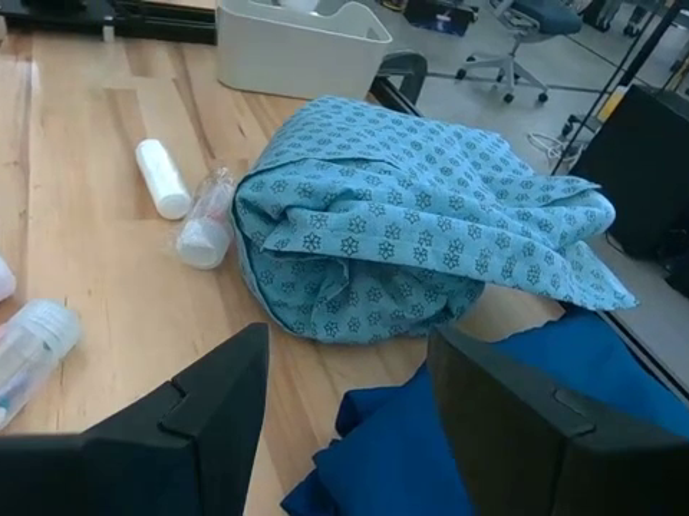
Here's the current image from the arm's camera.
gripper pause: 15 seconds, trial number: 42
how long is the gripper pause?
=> the gripper pause is 15 seconds.
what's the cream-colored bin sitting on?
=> the wooden tabletop
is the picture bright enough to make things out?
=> yes, it's well lit and things are easy to make out, though the image is a bit soft.
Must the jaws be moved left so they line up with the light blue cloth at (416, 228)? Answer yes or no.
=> No
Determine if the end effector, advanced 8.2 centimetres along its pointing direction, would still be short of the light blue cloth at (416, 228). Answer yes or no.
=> Yes
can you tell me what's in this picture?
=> a dark two-fingered gripper is over a wooden table with a bunched-up patterned light blue cloth, a darker blue cloth, some small white and clear containers and a pale bin, with an office chair in the background.
